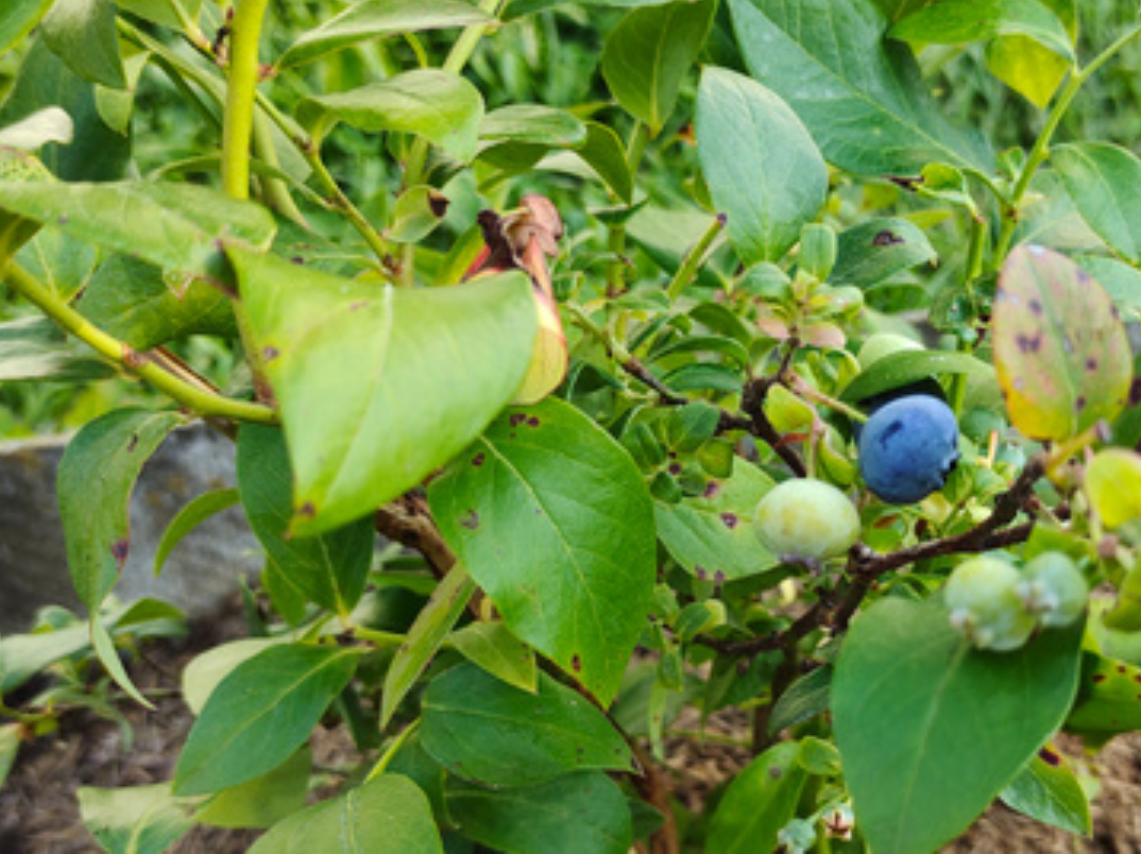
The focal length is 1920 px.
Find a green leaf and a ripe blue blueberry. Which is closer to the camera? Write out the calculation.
Green leaf: at (113, 218), depth ≈ 22.4 cm
Ripe blue blueberry: at (909, 447), depth ≈ 26.5 cm
Depths: 22.4 < 26.5
Answer: green leaf
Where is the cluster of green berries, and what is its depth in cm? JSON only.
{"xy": [1015, 597], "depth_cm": 22.9}
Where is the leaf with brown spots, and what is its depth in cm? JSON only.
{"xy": [1056, 345], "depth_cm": 24.2}
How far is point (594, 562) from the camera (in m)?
0.281
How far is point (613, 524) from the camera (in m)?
0.281
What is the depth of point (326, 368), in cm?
21.1
